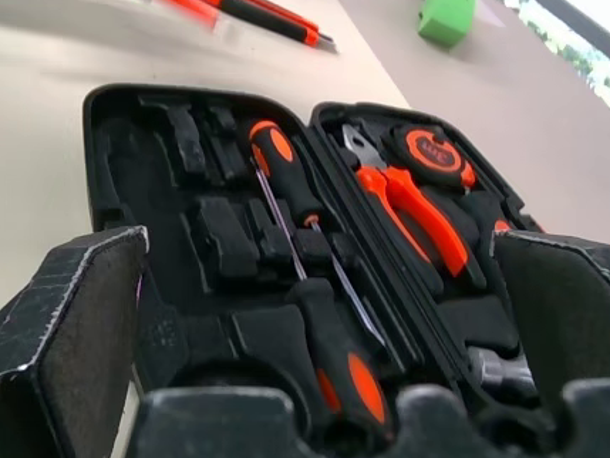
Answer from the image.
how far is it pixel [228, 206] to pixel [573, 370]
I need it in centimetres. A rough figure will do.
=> Approx. 23 cm
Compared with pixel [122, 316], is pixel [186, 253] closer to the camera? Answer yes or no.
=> No
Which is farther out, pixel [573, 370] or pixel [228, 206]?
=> Pixel [228, 206]
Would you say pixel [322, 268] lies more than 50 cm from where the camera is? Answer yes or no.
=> No
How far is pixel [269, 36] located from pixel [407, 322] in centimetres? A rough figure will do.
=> Approx. 34 cm
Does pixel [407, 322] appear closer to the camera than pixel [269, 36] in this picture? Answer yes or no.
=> Yes
